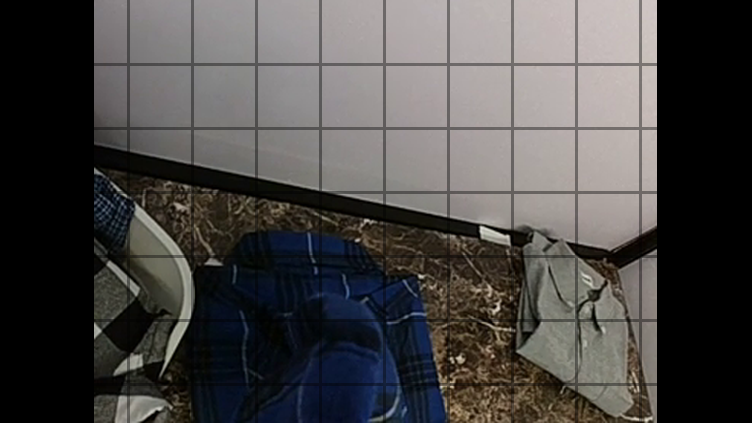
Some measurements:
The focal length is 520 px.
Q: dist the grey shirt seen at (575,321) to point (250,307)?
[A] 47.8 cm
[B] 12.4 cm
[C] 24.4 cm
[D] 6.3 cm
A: [A]
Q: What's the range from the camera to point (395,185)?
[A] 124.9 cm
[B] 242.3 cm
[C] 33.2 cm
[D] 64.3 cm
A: [D]
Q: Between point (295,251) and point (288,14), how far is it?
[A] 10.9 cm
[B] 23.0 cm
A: [B]
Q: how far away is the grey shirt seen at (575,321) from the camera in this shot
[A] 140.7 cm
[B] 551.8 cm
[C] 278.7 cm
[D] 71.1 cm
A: [D]
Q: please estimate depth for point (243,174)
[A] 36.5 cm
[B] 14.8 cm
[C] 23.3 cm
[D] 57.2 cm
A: [D]
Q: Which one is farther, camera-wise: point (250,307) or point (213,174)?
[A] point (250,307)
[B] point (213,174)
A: [B]
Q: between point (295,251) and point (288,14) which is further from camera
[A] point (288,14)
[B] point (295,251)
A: [B]
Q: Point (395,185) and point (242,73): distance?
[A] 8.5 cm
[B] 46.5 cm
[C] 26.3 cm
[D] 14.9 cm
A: [C]
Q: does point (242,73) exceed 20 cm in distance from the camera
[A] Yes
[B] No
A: [A]
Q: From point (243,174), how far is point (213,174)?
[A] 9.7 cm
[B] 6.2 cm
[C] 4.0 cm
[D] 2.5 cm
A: [C]
